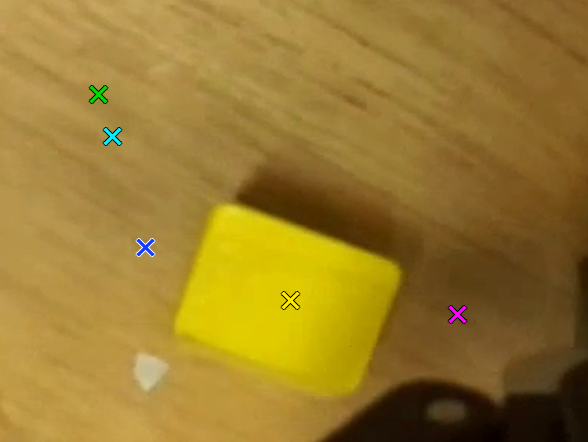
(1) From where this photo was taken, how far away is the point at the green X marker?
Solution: Looks like 18 cm.
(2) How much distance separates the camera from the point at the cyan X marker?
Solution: It's about 18 cm away.
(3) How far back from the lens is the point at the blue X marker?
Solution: I'd estimate 18 cm.
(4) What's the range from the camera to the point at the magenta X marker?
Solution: That's 18 cm.
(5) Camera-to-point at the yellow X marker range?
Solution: 17 cm.
